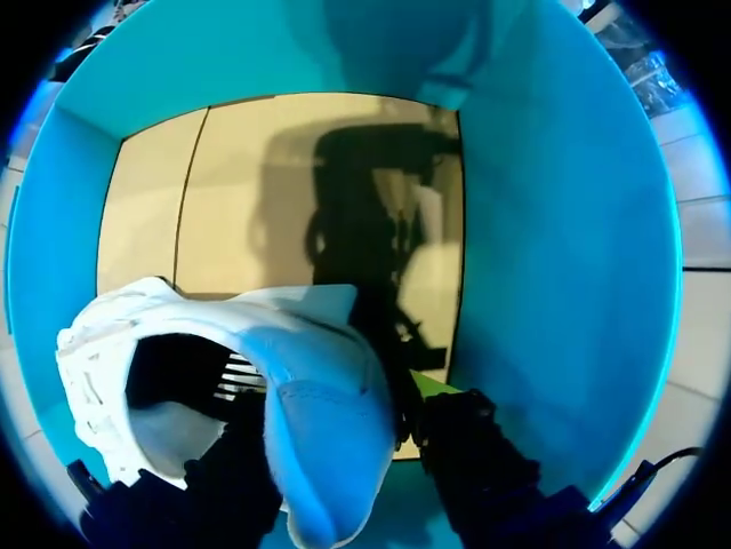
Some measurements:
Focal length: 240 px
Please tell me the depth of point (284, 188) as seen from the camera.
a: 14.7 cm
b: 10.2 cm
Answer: a
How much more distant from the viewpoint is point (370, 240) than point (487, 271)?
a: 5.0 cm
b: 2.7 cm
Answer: b
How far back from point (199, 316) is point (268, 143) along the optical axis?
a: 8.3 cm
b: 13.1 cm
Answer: a
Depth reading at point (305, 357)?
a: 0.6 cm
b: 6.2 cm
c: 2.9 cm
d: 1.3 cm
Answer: b
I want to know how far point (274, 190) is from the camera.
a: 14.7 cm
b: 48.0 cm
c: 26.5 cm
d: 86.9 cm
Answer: a
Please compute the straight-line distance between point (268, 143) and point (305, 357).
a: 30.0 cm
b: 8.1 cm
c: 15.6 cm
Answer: c
